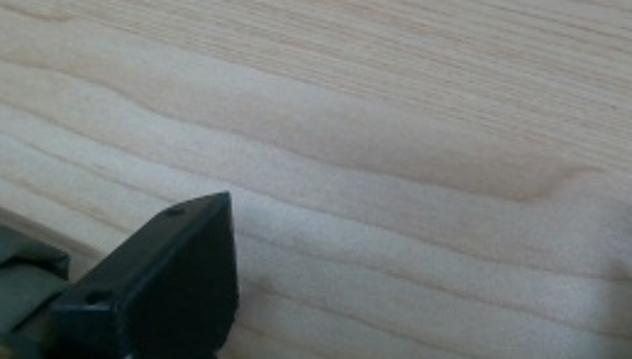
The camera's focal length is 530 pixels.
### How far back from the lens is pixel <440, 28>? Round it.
about 5 in

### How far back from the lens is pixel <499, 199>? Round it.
about 4 in

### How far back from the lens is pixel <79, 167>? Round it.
about 5 in

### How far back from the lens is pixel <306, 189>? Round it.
about 5 in

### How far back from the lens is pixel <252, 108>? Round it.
about 5 in

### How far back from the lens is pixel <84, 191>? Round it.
about 5 in

